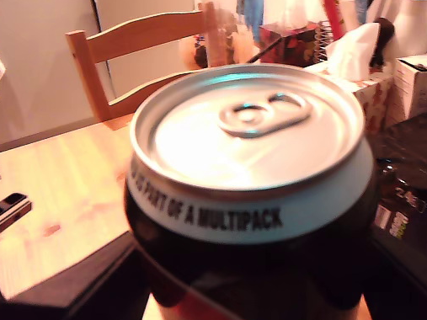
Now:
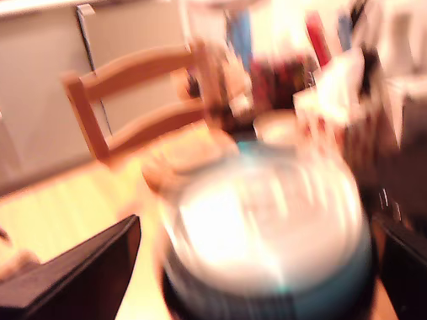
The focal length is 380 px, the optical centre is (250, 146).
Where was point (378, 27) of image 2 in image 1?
[397, 2]
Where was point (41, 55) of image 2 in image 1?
[49, 13]
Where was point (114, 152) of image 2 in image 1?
[116, 111]
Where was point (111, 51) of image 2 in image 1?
[120, 15]
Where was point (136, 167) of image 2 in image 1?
hidden
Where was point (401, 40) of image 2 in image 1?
[419, 15]
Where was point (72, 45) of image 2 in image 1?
[81, 6]
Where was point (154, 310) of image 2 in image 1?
hidden
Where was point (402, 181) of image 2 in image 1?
[407, 156]
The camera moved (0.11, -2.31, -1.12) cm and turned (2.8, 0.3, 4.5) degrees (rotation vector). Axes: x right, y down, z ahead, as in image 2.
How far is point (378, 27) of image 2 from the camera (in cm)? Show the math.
In image 1: (397, 2)
Lens distortion: small
Without the rotation = (397, 2) rotated by (-2.8, -0.3, -4.5) degrees = (381, 12)
Parallax in y = 12 - 27 = -15 px
Pixels from centre = 12 - 146 = -134 px
Depth = (focal length · move down - pixels from centre · move ahead) / parallax = (380 · (-2.31) - (-134) · (-1.12)) / (-15) = (-877.8 - 150.08) / (-15) = -1027.88 / (-15) = 68.5 cm
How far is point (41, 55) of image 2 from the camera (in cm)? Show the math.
In image 1: (49, 13)
Lens distortion: small
Without the rotation = (49, 13) rotated by (-2.8, -0.3, -4.5) degrees = (40, 49)
Parallax in y = 49 - 55 = -6 px, too small to triangulate
Depth by eye ≈ 172.8 cm
